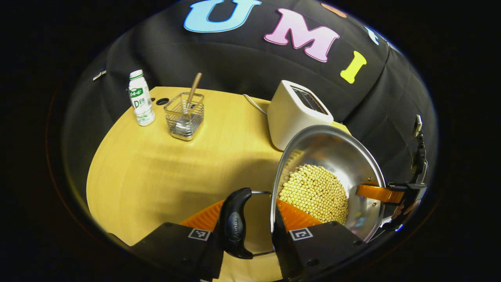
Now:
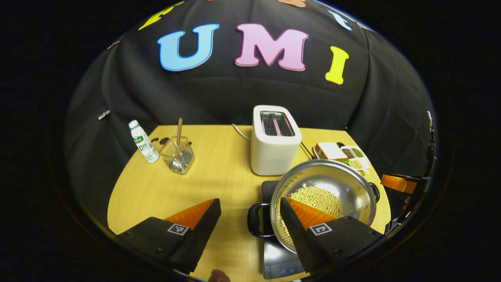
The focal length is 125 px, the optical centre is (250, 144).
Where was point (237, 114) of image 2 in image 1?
[246, 87]
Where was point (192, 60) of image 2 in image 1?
[220, 26]
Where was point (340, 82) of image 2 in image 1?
[351, 81]
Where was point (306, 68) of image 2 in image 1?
[327, 61]
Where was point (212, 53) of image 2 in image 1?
[244, 23]
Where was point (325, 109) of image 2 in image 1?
[330, 102]
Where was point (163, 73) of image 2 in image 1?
[181, 33]
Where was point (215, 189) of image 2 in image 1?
[231, 162]
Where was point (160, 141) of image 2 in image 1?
[157, 102]
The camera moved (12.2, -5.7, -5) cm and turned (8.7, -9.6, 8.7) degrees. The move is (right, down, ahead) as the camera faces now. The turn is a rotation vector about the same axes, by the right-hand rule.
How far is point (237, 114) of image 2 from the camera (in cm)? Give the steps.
Same point in image 1: (246, 87)
Lens distortion: too large to triangulate
Depth ≈ 69.9 cm
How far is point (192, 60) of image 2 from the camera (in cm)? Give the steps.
Same point in image 1: (220, 26)
Lens distortion: too large to triangulate
Depth ≈ 44.0 cm
